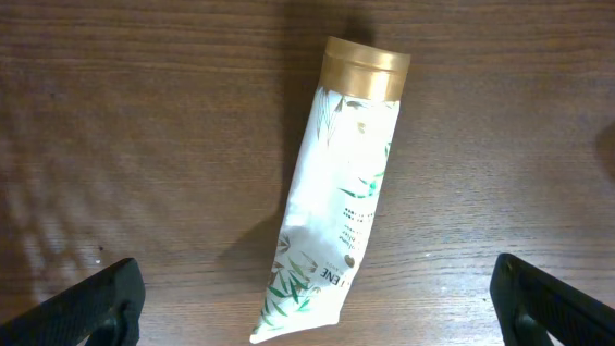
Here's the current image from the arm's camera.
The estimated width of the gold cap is 2.6 cm.
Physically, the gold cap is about 4.4 cm in length.
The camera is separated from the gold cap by 18.0 cm.
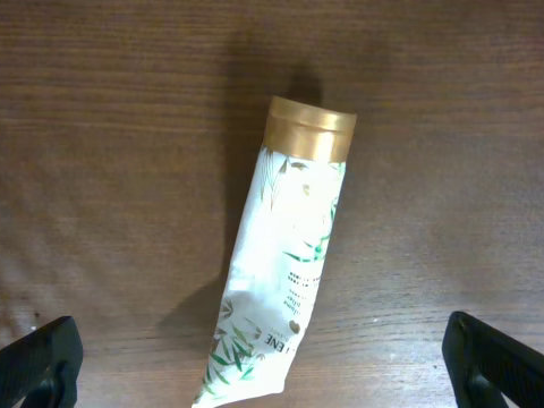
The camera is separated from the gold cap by 18.3 cm.
